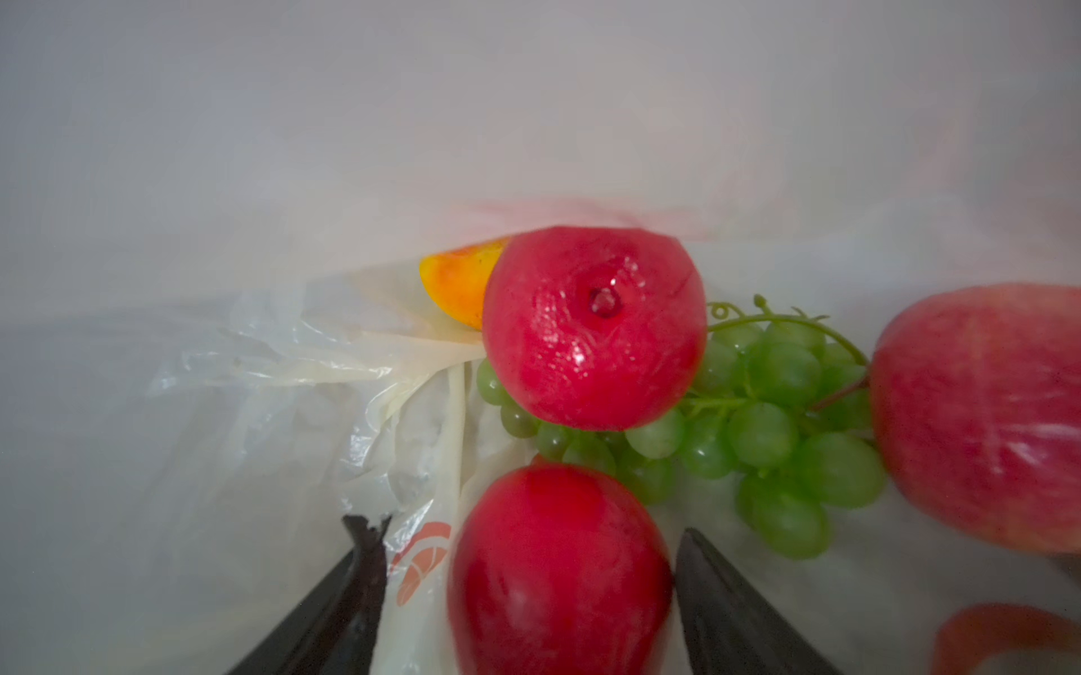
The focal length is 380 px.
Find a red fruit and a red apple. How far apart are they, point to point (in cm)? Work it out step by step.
Red fruit: pixel (594, 298), depth ≈ 7.9 cm
Red apple: pixel (977, 355), depth ≈ 8.8 cm
Gap in the image plane ≈ 9.2 cm
Depth gap = 8.8 - 7.9 = 0.9 cm
Straight-line distance = √(gap in the image plane² + depth gap²) = √(9.2² + 0.9²) = 9.2 cm
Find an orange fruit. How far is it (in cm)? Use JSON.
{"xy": [456, 273], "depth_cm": 14.8}
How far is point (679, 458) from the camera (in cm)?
13.7
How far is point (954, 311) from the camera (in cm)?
9.9
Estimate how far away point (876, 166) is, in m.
0.185
